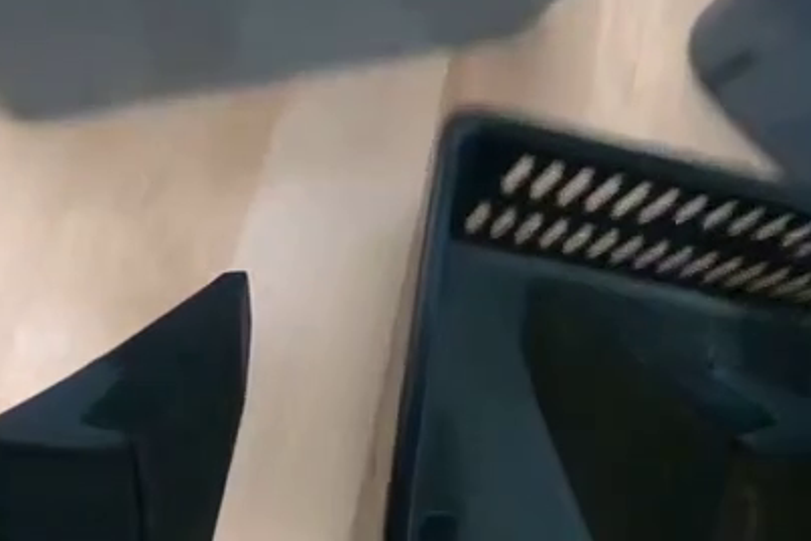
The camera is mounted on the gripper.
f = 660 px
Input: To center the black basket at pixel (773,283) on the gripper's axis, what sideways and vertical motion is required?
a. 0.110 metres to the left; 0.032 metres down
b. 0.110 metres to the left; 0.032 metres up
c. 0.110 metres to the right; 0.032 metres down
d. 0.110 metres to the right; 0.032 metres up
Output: c
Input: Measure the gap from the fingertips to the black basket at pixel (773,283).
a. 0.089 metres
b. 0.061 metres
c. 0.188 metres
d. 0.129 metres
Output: d
